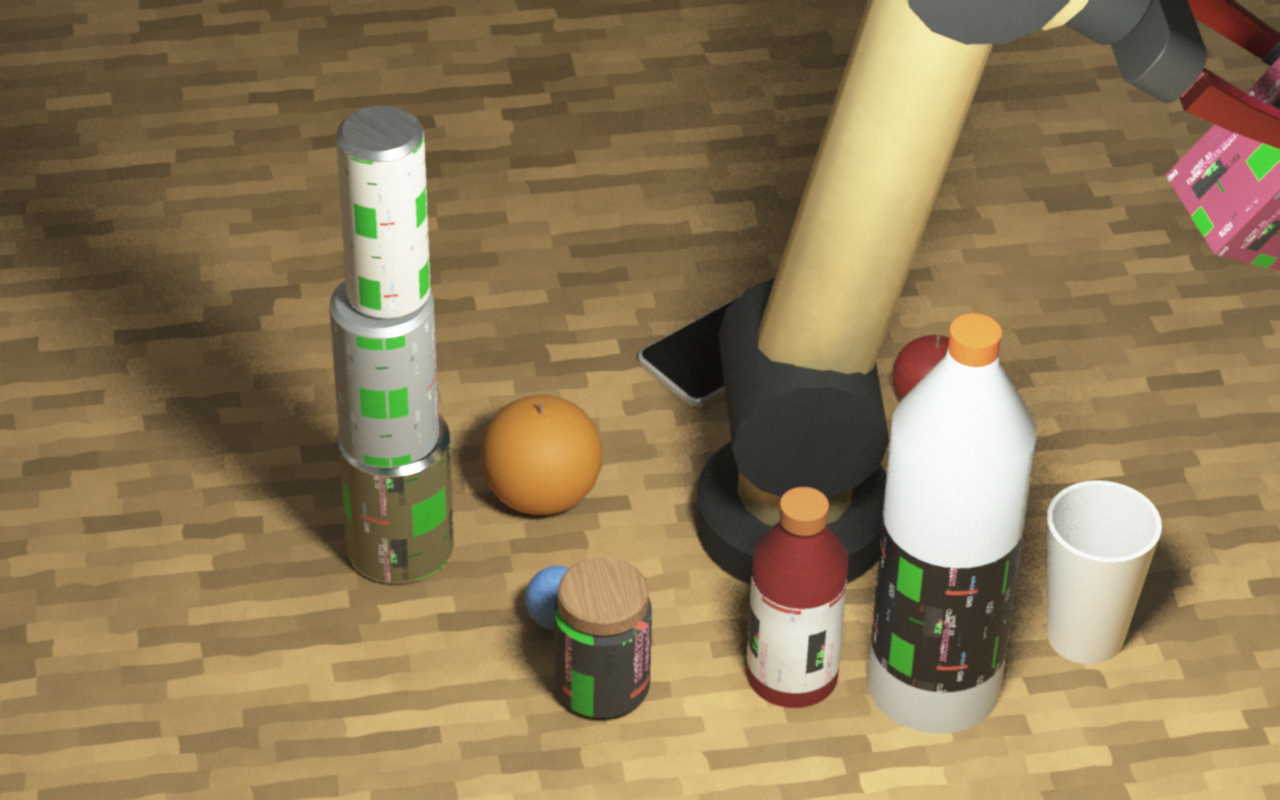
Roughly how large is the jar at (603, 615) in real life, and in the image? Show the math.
Real span ≈ 10.5 cm
Opposite edges: (603, 558), (603, 717)
Span in the image = 717 − 558 = 159 px
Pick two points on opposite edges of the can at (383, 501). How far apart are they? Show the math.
Real span ≈ 7.2 cm
Opposite edges: (343, 504), (451, 496)
Span in the image = √((451 − 343)² + (504 − 496)²) = 108 px
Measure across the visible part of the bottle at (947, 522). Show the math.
Real span ≈ 8.6 cm
Opposite edges: (883, 516), (1023, 530)
Span in the image = √((1023 − 883)² + (530 − 516)²) = 141 px
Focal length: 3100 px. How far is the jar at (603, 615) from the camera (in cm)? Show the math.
Depth = focal length × real span ÷ span in the image = 3100 × 10.5 ÷ 159 = 204.7 cm
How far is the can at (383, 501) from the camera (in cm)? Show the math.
Depth = focal length × real span ÷ span in the image = 3100 × 7.2 ÷ 108 = 206.7 cm
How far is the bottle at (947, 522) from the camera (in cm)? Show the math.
Depth = focal length × real span ÷ span in the image = 3100 × 8.6 ÷ 141 = 189.1 cm
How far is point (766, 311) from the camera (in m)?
2.02
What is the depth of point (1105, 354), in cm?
228.1
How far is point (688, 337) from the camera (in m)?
2.28
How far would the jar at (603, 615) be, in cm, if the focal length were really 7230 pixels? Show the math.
Depth = focal length × real span ÷ span in the image = 7230 × 10.5 ÷ 159 = 477.5 cm
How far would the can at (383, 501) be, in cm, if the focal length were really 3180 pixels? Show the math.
Depth = focal length × real span ÷ span in the image = 3180 × 7.2 ÷ 108 = 212.0 cm
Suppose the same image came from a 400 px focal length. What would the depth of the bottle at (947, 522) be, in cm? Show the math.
Depth = focal length × real span ÷ span in the image = 400 × 8.6 ÷ 141 = 24.4 cm
